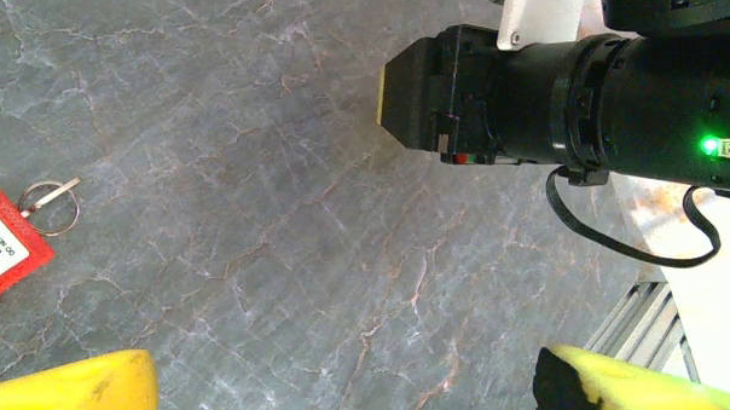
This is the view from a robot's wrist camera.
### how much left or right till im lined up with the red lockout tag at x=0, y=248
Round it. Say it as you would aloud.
Five inches left

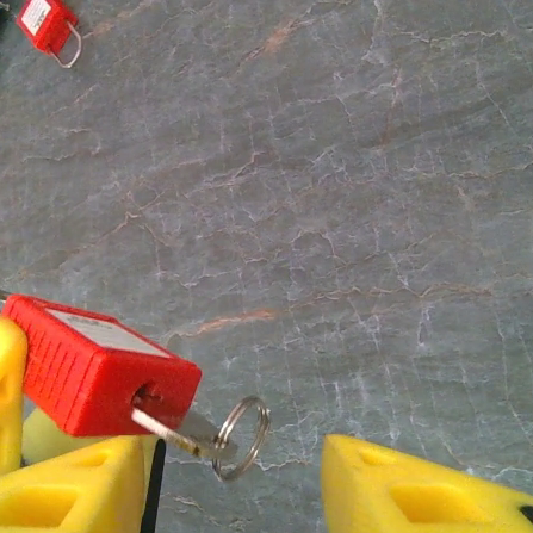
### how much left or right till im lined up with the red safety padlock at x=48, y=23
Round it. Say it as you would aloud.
Six inches left

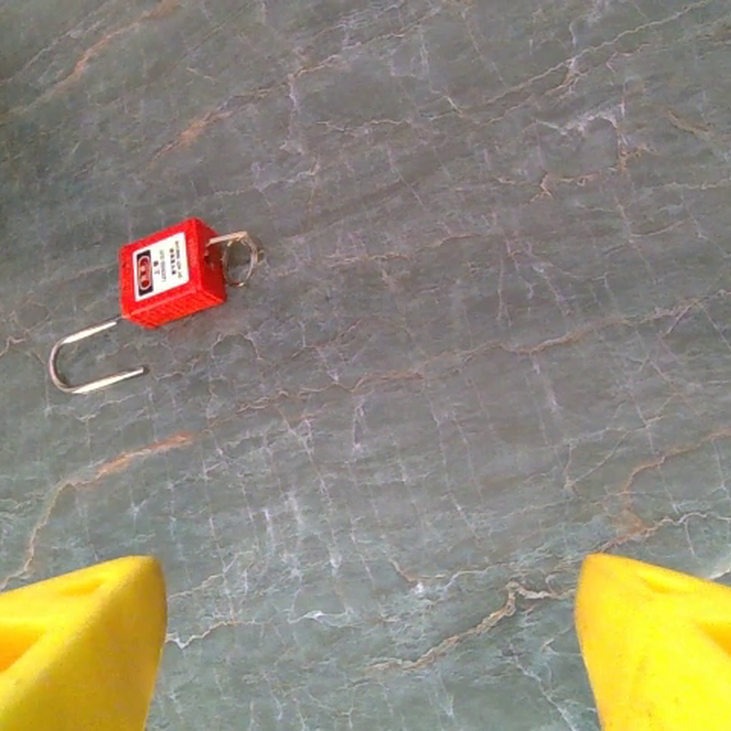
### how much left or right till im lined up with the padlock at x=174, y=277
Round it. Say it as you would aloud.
Four inches left

